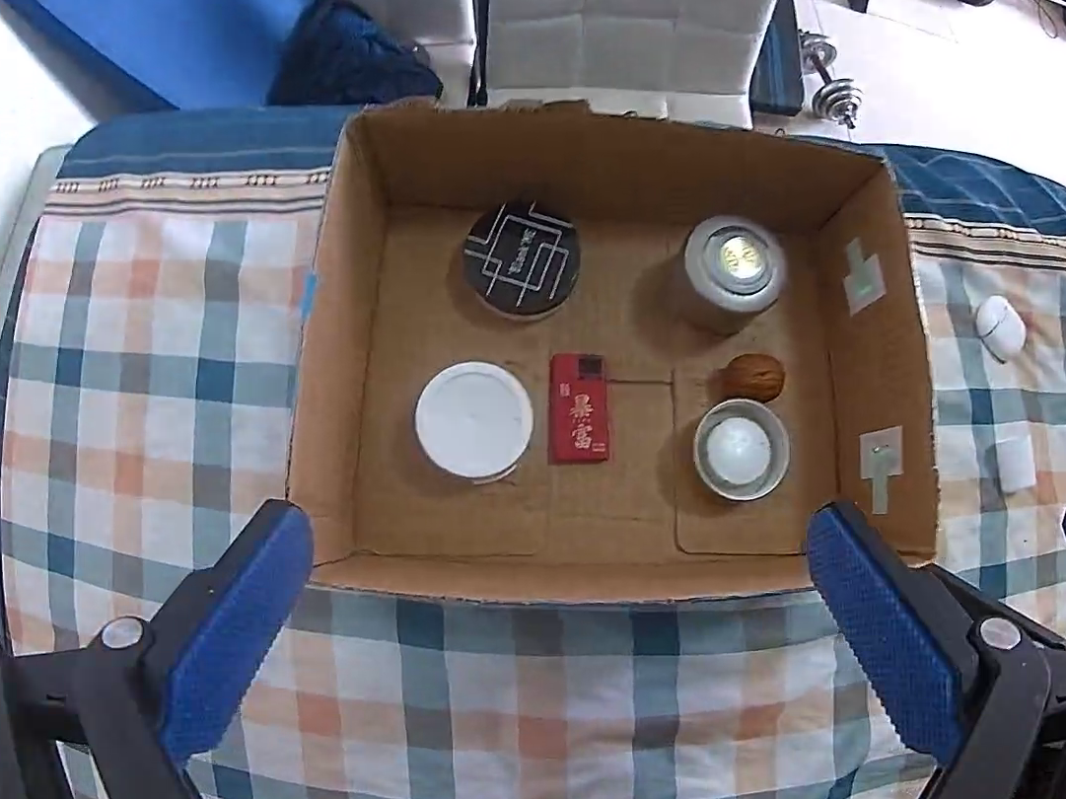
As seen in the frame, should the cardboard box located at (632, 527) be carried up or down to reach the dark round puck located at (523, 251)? up
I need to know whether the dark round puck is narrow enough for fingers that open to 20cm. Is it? Yes.
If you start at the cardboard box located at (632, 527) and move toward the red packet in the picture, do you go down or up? up
